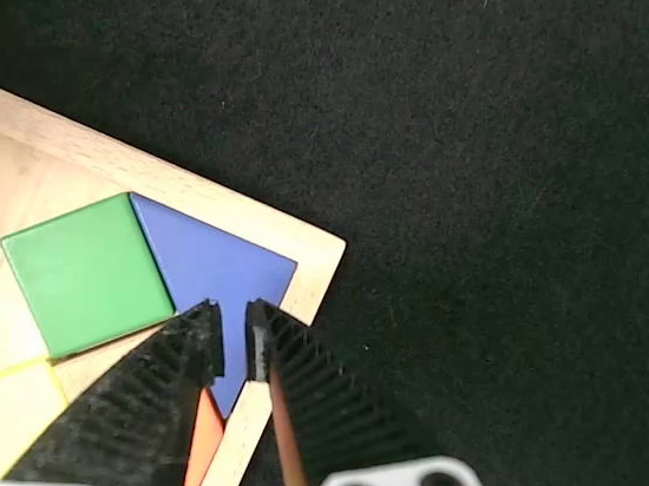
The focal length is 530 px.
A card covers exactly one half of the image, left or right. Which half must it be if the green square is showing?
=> Right
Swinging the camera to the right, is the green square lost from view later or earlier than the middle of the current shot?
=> Earlier
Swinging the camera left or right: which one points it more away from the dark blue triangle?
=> Right
